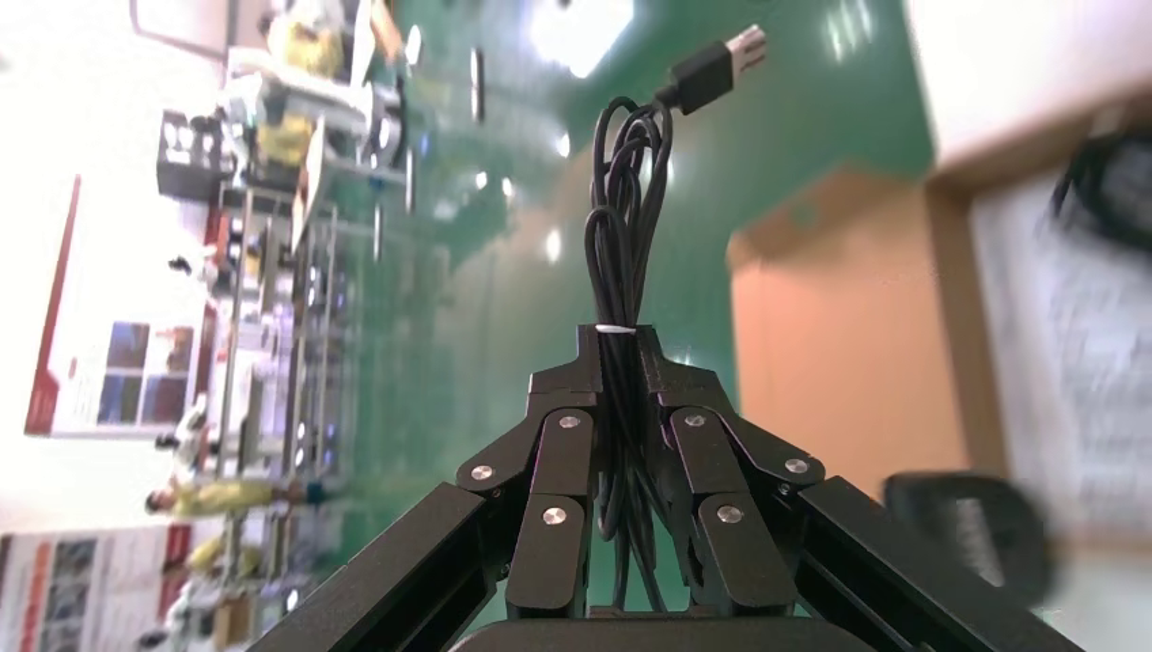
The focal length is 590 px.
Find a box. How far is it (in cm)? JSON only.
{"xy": [866, 374], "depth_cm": 43.2}
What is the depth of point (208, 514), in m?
4.340
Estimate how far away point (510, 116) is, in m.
2.732
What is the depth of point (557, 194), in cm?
227.0
